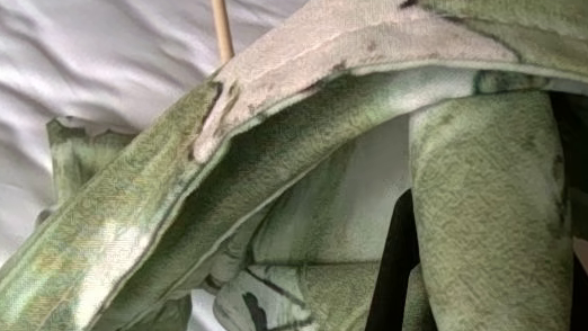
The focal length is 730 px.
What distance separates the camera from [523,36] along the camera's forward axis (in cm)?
8.5

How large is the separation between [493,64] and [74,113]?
1.314ft

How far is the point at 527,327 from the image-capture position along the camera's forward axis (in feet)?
0.24

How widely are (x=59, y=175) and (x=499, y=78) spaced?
36.7 cm

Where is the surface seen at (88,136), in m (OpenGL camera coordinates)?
(-0.114, 0.015, -0.438)

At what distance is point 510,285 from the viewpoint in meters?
0.07

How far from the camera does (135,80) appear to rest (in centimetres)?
47.0

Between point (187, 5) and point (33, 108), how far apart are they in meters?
0.12

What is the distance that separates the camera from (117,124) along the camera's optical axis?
451 millimetres

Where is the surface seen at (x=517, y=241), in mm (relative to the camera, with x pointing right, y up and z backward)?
(24, -8, -77)

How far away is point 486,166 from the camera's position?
0.08m

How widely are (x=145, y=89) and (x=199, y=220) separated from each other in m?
0.36

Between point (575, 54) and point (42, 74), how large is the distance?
0.42 m

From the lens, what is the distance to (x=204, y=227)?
11.8cm

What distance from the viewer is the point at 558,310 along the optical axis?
0.07m

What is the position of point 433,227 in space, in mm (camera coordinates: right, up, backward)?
(16, -7, -84)

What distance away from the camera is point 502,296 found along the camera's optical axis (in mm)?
74
